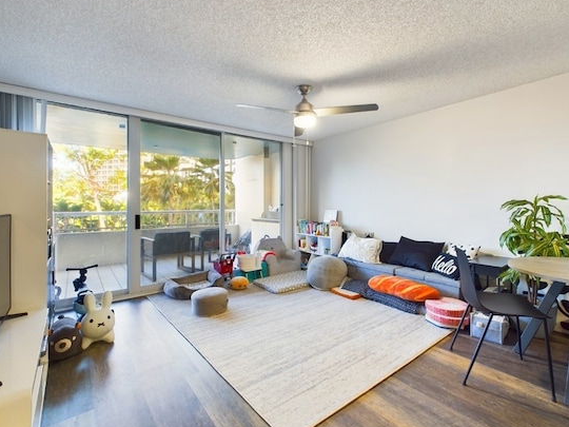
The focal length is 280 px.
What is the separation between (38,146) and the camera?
87.2 inches

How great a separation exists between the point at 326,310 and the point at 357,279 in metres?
1.03

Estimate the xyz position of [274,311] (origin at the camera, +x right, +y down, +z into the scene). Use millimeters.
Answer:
(-102, 1126, 3256)

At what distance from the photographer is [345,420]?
1641 mm

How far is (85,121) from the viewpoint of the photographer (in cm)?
392

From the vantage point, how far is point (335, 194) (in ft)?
17.2

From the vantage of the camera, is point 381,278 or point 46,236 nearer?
point 46,236

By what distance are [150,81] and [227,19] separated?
141 cm

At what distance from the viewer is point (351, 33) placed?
2.07 m

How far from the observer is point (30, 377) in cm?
146

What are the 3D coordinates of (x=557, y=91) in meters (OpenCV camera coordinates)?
(2.79, -1.24, 2.70)

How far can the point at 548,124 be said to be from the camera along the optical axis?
2.78 m

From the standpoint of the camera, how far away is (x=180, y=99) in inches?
137

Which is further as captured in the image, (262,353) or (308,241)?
(308,241)

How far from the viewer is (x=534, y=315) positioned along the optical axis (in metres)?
1.82

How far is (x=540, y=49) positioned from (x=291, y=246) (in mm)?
4446

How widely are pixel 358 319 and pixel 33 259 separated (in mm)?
2875

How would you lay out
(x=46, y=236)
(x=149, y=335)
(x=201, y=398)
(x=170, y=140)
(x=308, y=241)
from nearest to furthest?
(x=201, y=398) < (x=46, y=236) < (x=149, y=335) < (x=170, y=140) < (x=308, y=241)

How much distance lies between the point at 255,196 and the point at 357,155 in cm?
198

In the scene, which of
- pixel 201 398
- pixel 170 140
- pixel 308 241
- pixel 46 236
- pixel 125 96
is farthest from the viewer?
pixel 308 241

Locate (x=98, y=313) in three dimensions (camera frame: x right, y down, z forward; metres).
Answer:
(-1.65, 0.89, 2.63)

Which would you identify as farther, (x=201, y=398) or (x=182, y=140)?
(x=182, y=140)

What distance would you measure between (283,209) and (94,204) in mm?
2987
